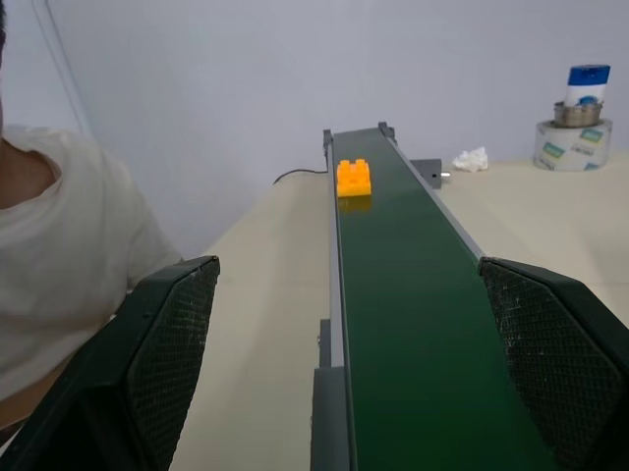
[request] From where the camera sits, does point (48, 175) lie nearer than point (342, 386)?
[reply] No.
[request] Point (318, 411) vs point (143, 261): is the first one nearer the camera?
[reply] Yes.
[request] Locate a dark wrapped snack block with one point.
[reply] Not in view.
